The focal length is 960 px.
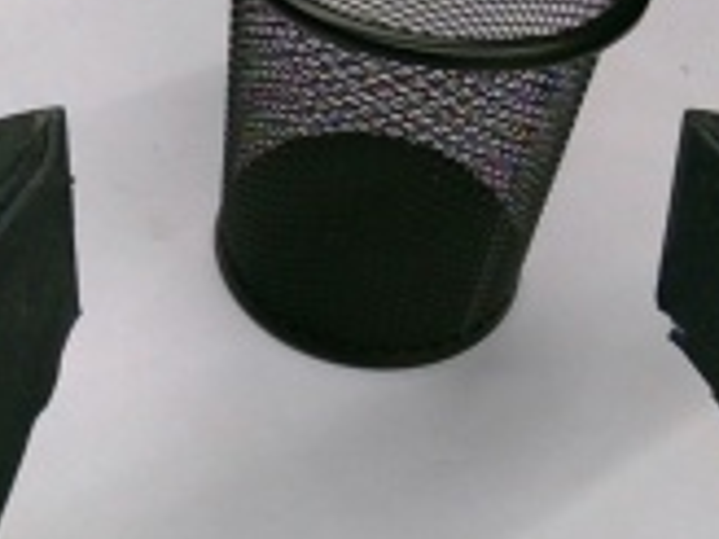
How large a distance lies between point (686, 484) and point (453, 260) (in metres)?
0.076

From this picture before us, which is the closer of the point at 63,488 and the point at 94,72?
the point at 63,488

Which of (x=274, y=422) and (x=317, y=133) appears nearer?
(x=317, y=133)

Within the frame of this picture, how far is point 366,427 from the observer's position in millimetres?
228

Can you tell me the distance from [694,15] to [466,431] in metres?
0.221

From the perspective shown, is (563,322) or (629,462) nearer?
(629,462)

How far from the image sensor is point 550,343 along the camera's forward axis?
25.1 centimetres

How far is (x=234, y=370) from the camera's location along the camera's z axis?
9.16 inches

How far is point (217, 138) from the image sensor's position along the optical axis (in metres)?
0.288

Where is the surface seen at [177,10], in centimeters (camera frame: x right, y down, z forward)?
(-6.5, -9.2, 32.8)

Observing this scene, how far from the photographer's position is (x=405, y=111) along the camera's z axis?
179 mm

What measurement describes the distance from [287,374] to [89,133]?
0.103 metres

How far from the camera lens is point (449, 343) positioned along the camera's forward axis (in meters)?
0.240

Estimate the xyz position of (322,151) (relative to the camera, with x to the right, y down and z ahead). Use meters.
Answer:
(-0.008, -0.024, 0.193)

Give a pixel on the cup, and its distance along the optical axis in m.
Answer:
(401,155), 0.188 m

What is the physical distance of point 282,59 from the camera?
18.3cm

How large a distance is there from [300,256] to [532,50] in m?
0.076

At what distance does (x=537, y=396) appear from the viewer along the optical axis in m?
0.240
